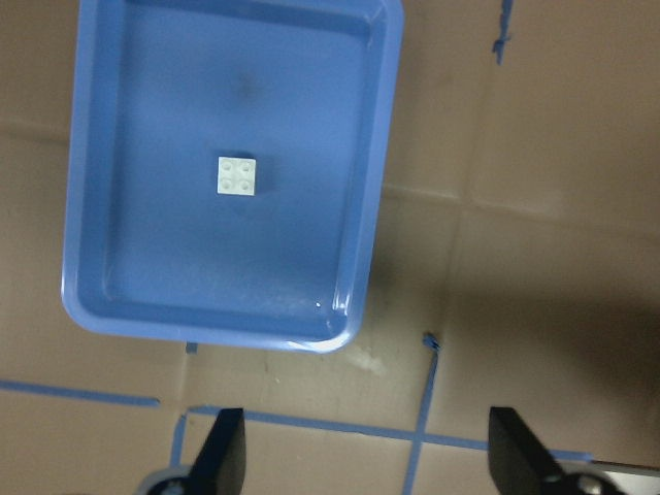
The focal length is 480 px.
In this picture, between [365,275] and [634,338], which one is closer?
[365,275]

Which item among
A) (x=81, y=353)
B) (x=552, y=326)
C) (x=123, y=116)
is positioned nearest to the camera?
(x=123, y=116)

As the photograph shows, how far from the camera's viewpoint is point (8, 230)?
17.18 inches

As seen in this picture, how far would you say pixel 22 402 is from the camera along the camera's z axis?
0.459 m

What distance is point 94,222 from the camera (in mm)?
424

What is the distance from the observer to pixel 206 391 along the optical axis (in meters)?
0.470

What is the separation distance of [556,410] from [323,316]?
0.266 meters

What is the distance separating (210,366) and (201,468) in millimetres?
369

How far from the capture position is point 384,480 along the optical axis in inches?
19.53

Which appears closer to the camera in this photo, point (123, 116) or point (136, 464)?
point (123, 116)

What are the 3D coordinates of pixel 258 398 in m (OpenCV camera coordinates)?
(-0.074, 0.148, 0.475)

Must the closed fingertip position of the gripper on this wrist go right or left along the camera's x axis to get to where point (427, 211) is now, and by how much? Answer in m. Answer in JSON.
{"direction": "right", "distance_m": 0.079}

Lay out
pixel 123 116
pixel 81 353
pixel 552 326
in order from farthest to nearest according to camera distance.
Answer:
pixel 552 326, pixel 81 353, pixel 123 116

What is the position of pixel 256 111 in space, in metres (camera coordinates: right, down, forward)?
(-0.070, -0.126, 0.436)

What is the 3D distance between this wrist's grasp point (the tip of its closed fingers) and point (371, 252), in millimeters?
278

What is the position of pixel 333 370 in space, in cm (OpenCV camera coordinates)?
(0.1, 12.1, 47.6)

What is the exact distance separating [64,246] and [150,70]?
0.564 ft

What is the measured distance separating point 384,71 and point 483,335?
27.2 cm

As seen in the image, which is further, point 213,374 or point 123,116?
point 213,374

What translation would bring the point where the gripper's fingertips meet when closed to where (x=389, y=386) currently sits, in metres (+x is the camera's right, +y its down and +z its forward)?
(0.045, 0.080, 0.322)

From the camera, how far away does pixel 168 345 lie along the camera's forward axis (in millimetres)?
461

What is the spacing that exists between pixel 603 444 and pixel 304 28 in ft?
1.708

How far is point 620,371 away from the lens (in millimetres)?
498

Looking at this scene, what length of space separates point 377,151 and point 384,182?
4.4 centimetres

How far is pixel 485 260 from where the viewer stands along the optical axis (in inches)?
18.58

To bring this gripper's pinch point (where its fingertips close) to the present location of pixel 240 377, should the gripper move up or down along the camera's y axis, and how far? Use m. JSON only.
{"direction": "down", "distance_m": 0.069}

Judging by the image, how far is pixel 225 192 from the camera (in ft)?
1.392
